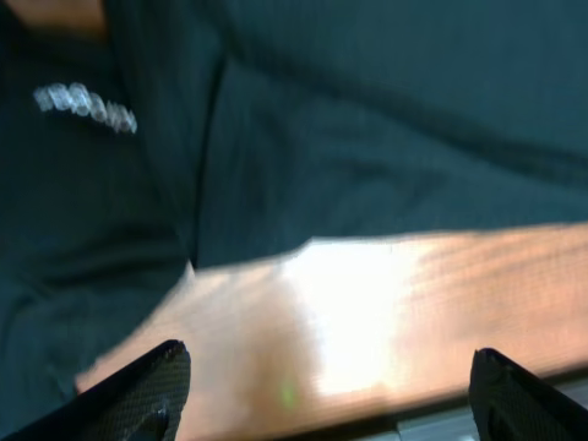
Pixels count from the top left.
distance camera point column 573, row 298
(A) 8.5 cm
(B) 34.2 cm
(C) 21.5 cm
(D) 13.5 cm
B
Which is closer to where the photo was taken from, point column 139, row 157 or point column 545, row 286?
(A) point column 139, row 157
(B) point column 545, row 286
A
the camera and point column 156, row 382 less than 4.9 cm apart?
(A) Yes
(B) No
B
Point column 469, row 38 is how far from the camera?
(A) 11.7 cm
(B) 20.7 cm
B
